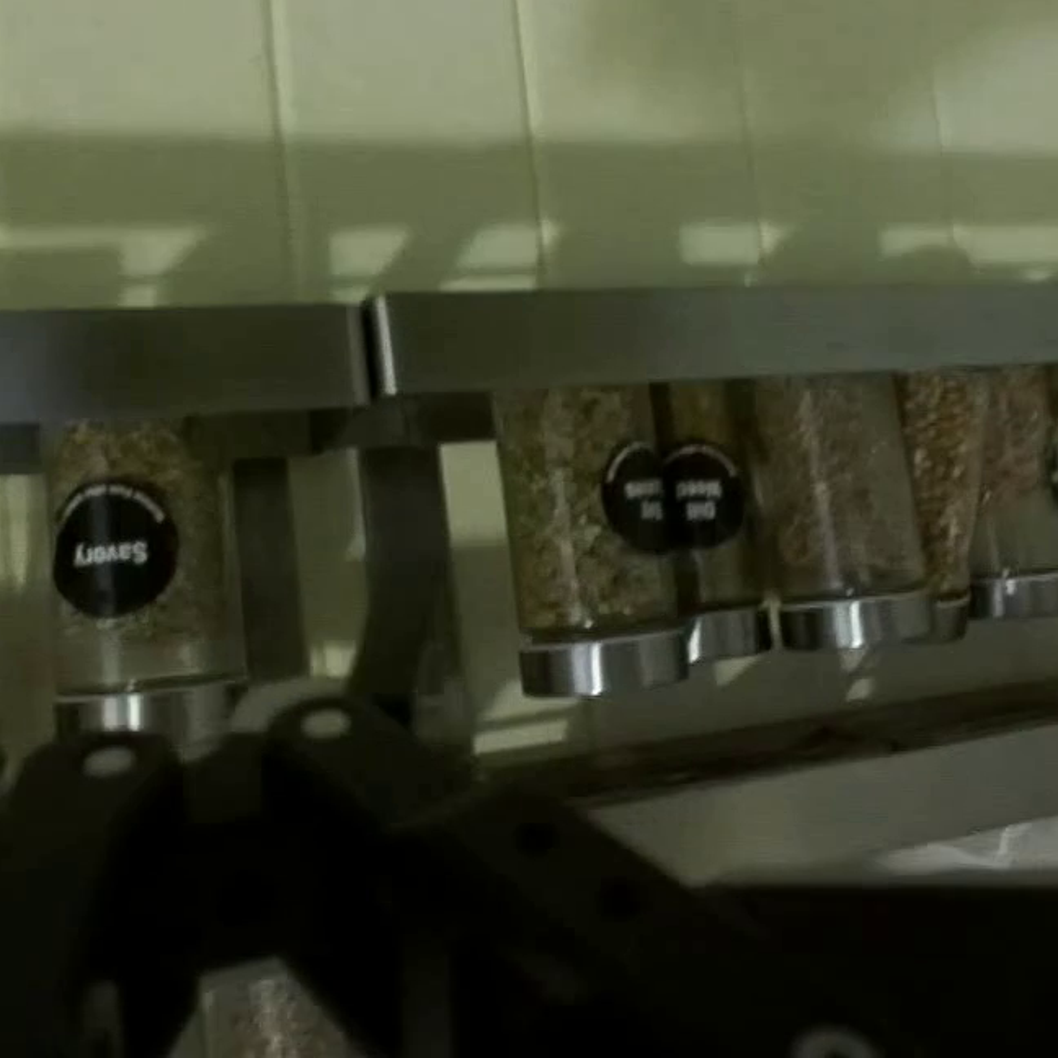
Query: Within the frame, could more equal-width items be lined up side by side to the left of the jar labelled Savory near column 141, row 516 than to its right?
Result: no
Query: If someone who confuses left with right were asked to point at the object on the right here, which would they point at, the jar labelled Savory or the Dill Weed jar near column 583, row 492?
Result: the jar labelled Savory
